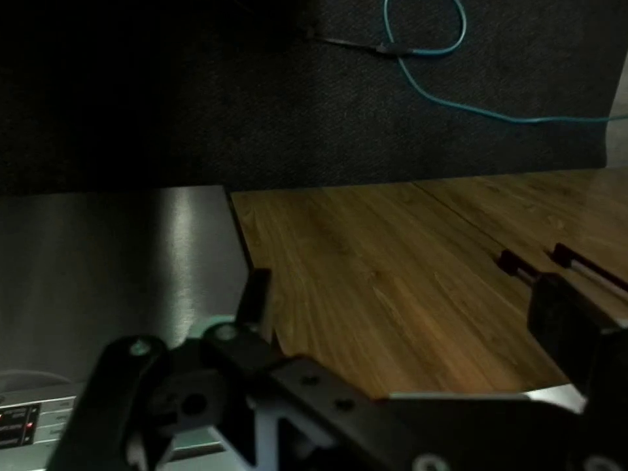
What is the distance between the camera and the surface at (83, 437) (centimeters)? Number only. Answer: 8.1
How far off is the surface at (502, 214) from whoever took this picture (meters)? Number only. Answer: 1.030
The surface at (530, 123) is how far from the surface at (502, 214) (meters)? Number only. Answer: 0.446
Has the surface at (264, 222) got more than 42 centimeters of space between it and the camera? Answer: yes
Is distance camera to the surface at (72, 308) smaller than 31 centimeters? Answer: no
